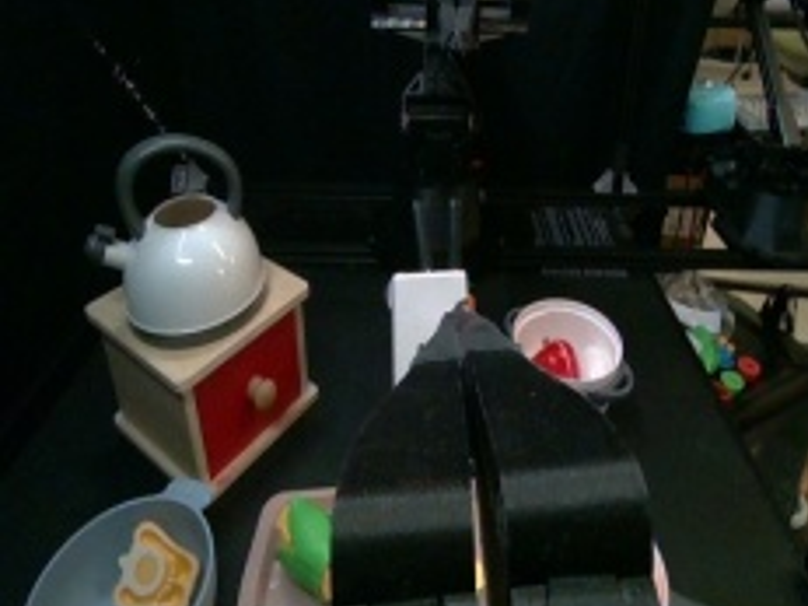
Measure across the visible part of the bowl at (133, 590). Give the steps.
Real size ≈ 12.4 cm
Opposite edges: (33, 590), (215, 590)
Size in pixels = 215 - 33 = 182 px
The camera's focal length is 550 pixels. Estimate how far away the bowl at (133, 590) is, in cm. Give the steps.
Depth = focal length * real size / size in pixels = 550 * 12.4 / 182 = 37.5 cm
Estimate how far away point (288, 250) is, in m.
0.765
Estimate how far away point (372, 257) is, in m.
0.755
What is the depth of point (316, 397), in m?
0.564
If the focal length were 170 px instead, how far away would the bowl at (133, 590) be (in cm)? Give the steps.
Depth = focal length * real size / size in pixels = 170 * 12.4 / 182 = 11.6 cm
